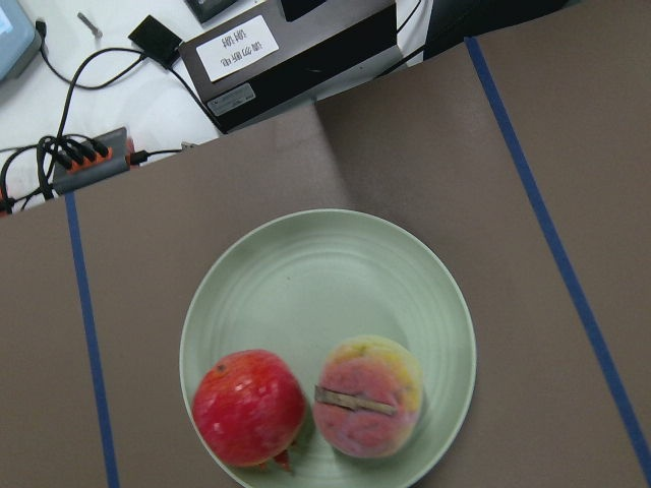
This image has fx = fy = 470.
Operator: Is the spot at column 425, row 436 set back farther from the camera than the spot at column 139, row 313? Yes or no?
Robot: no
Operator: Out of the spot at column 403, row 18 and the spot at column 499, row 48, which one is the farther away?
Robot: the spot at column 403, row 18
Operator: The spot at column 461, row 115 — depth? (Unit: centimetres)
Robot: approx. 41.4cm
